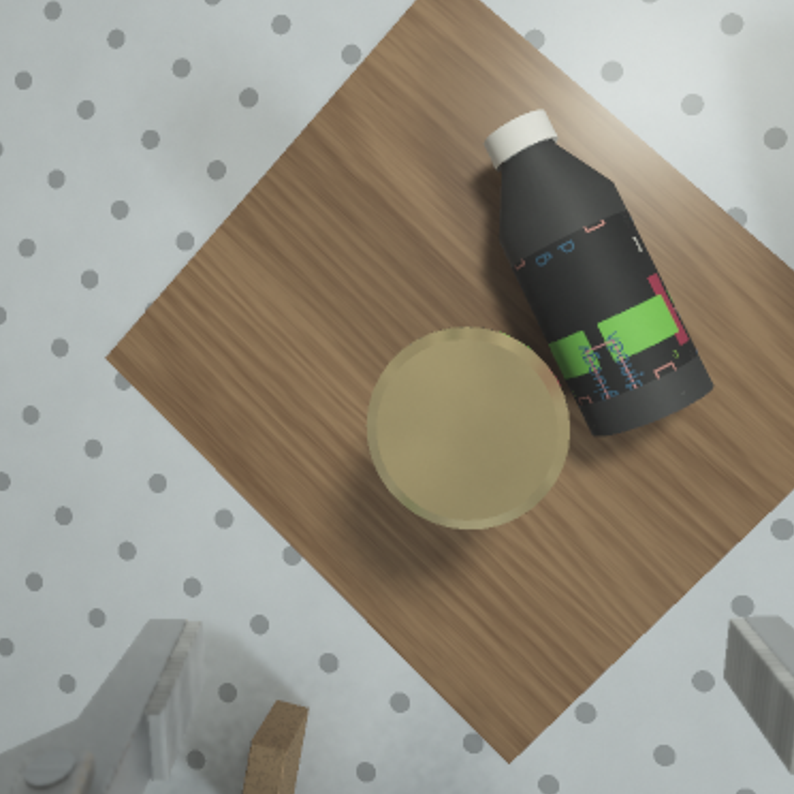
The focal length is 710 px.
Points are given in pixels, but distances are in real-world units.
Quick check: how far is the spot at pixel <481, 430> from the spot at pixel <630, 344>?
0.092 meters
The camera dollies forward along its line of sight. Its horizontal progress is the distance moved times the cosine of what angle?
80°
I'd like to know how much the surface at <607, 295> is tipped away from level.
1°
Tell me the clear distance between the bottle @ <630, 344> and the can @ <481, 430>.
0.007 meters
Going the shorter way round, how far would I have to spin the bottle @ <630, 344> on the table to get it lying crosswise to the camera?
65°
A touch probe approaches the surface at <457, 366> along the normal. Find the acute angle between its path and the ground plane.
90°
